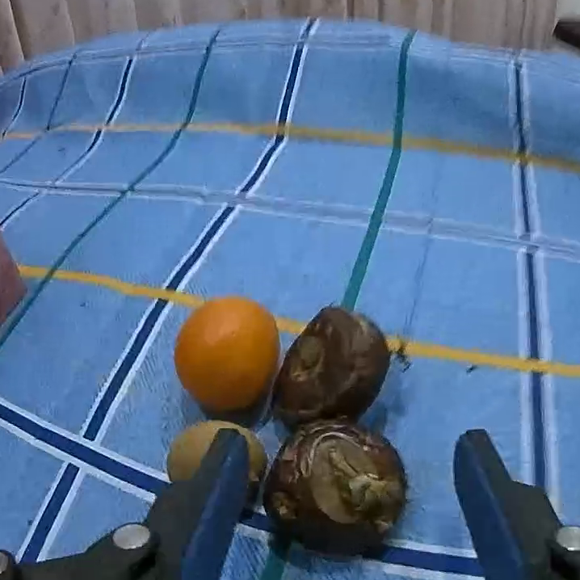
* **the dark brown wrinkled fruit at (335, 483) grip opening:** 1.5 inches.
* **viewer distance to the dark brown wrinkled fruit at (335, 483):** 4.9 inches.
